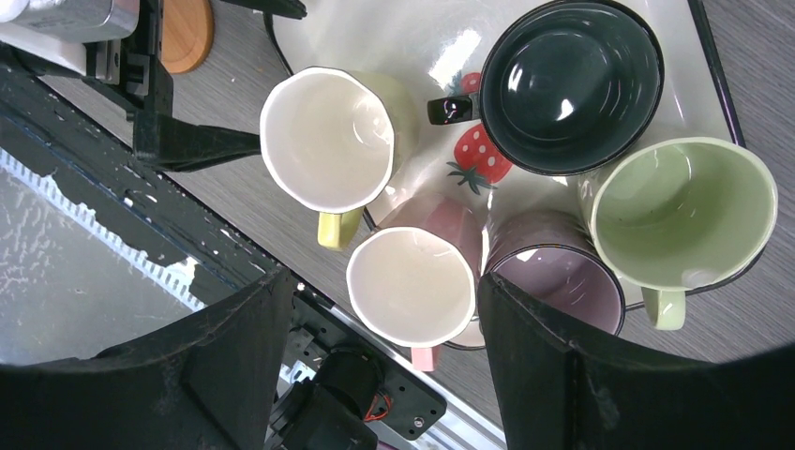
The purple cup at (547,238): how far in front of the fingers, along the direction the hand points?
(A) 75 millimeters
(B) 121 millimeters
(A) 75 millimeters
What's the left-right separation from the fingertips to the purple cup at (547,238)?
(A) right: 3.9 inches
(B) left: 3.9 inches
(A) right: 3.9 inches
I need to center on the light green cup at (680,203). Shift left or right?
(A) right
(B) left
(A) right
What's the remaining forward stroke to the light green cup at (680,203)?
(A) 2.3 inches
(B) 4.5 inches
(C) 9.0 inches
(B) 4.5 inches
